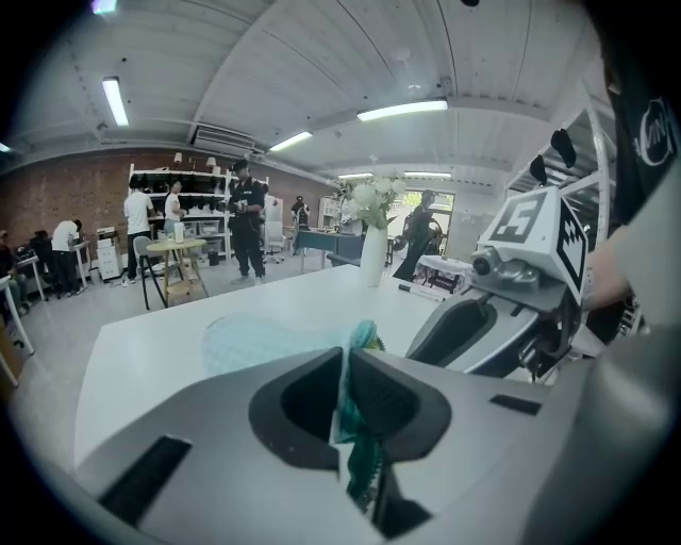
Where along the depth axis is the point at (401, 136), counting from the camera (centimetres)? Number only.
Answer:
261.2
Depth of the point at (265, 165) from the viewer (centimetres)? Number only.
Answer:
368.4
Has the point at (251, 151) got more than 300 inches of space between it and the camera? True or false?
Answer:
false
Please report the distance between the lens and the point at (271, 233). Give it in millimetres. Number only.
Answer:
3430
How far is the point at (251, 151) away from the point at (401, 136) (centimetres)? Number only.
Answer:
345.0
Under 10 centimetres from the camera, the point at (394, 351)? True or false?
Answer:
false
